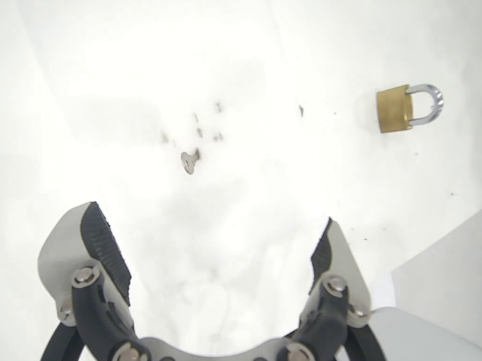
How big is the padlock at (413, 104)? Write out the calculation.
Actual size ≈ 5.9 cm
Opposite edges: (377, 112), (443, 99)
Size in the image = sqrt((443 - 377)^2 + (112 - 99)^2) = 67 px
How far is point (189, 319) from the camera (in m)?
0.241
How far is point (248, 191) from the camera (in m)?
0.226
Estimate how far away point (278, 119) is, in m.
0.218
